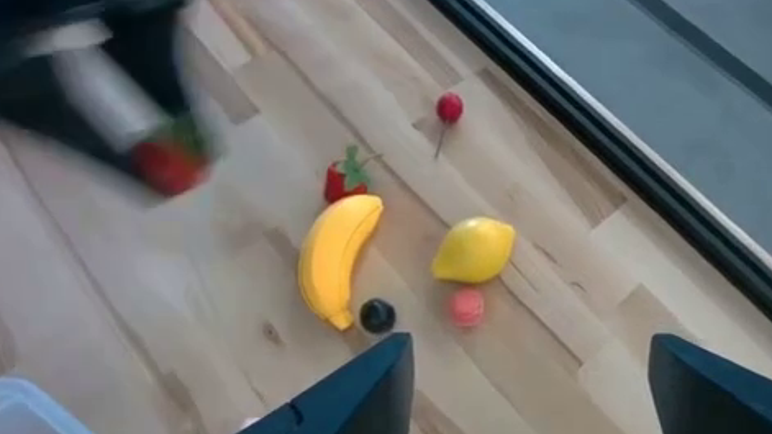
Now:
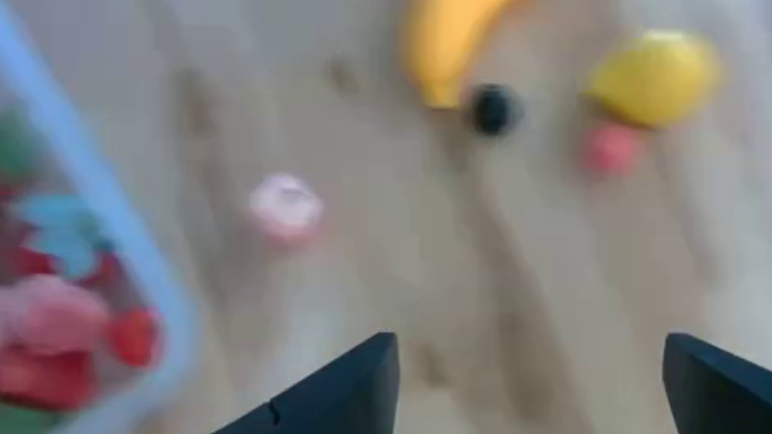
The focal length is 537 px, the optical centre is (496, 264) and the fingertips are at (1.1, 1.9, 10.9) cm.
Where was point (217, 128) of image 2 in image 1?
[194, 403]
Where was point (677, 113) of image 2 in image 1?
[497, 269]
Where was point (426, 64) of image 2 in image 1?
[323, 302]
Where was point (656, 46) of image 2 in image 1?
[462, 235]
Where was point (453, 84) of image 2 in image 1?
[348, 309]
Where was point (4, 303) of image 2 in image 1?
out of view
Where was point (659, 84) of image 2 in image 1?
[473, 257]
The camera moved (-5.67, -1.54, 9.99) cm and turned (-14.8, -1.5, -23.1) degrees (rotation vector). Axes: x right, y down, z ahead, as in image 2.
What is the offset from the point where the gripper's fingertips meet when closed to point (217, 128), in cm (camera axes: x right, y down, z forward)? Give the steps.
Same point in image 1: (194, 403)
Lens distortion: small, but the point shifts too little to triangulate reliably
Depth by eye ≈ 24.1 cm
Right of the camera ≈ -12.7 cm
Down from the camera ≈ -6.2 cm
Offset = (right, down, depth) − fingertips = (-12.7, -6.2, 24.1) − (1.1, 1.9, 10.9) = (-13.8, -8.1, 13.2) cm
Is that point where the fingertips would close? no
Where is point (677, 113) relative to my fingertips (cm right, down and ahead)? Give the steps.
Same point in image 1: (497, 269)
Lens distortion: small
Corrected for the turn = (497, 269) rotated by (14.8, 1.5, 23.1) degrees = (537, 134)
Disparity in x = 537 − 677 = -140 px
Pixels from centre = 537 − 496 = 41 px
Depth = (focal length × move right − pixels from centre × move ahead) ÷ disparity = (537 × (-5.67) − 41 × 9.99) ÷ (-140) = (-3044.79 − 409.59) ÷ (-140) = -3454.38 ÷ (-140) = 24.7 cm
Right of the camera = (x − centre x) × depth ÷ focal length = (677 − 496) × 24.7 ÷ 537 = 8.3 cm
Down from the camera = (y − centre y) × depth ÷ focal length = (113 − 264) × 24.7 ÷ 537 = -6.9 cm
Offset = (right, down, depth) − fingertips = (8.3, -6.9, 24.7) − (1.1, 1.9, 10.9) = (7.2, -8.8, 13.8) cm
Is that point where the fingertips would close? no
